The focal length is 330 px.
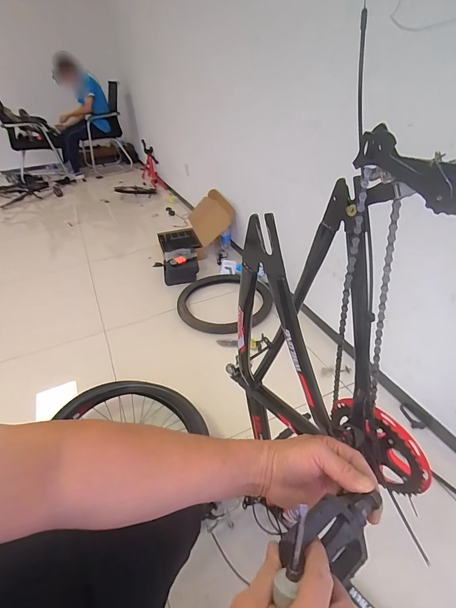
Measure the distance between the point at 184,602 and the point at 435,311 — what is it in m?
0.96

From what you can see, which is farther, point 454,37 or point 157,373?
point 157,373

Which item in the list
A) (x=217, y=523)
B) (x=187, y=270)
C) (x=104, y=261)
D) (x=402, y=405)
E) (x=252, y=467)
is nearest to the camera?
(x=252, y=467)

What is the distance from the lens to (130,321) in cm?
153.7

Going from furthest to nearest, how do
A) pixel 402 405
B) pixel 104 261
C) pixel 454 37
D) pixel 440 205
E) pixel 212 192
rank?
pixel 104 261, pixel 212 192, pixel 402 405, pixel 454 37, pixel 440 205

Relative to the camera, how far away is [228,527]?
88.8cm

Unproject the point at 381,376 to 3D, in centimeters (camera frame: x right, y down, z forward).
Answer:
(52.7, 24.9, 113.9)

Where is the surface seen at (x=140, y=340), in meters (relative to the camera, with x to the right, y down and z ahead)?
(-0.407, 0.167, 1.546)

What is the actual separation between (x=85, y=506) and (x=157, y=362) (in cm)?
131.7

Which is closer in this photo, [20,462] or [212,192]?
[20,462]

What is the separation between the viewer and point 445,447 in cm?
101.1

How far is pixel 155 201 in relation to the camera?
2766 millimetres

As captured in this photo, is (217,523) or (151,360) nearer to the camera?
(217,523)

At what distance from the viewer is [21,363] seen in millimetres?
1470

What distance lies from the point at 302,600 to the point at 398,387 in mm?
998

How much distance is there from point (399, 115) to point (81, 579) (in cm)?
89.4

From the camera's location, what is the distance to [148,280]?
2063mm

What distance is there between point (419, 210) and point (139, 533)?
2.734 feet

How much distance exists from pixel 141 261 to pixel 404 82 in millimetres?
1752

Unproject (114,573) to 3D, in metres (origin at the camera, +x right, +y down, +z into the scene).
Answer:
(-0.149, 0.352, 0.435)

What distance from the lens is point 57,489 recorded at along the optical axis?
0.28 meters

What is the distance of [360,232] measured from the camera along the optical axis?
1.254ft

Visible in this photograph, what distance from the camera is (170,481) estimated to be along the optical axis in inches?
12.77
